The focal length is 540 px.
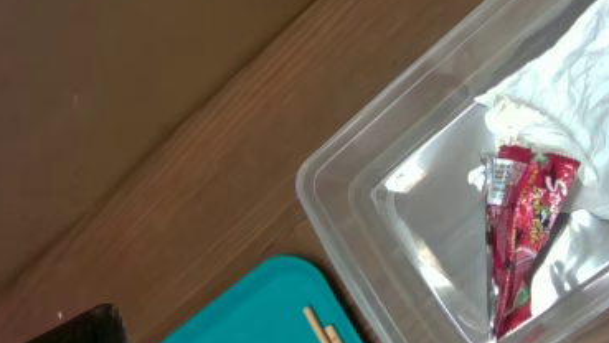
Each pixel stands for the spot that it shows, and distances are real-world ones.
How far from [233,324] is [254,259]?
61 millimetres

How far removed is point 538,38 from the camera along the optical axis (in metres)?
0.40

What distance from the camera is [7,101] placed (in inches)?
18.35

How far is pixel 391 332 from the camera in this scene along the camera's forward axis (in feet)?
1.13

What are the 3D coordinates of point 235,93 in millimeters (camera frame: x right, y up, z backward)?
(-69, 81, -564)

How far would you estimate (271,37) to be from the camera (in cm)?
54.4

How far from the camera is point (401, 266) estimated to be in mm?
445

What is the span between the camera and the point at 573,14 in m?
0.38

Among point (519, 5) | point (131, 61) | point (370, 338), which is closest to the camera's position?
point (519, 5)

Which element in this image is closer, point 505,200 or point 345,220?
point 505,200

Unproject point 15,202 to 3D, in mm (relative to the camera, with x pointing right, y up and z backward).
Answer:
(-282, -29, -576)

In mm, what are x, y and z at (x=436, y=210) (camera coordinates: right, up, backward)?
(110, -32, -437)

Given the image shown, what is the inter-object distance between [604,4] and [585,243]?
0.588 feet

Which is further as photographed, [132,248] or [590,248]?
[132,248]

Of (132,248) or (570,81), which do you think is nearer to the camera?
(570,81)

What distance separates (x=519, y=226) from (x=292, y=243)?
0.22m

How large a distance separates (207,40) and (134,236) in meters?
0.23

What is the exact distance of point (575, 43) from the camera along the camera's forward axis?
37.6 centimetres

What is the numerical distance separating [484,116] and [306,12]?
0.704ft

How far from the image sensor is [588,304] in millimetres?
366

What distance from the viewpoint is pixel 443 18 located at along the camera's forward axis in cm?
45.4

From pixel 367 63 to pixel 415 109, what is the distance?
0.10 metres

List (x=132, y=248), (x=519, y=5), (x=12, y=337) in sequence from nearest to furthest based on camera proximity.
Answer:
(x=519, y=5)
(x=132, y=248)
(x=12, y=337)
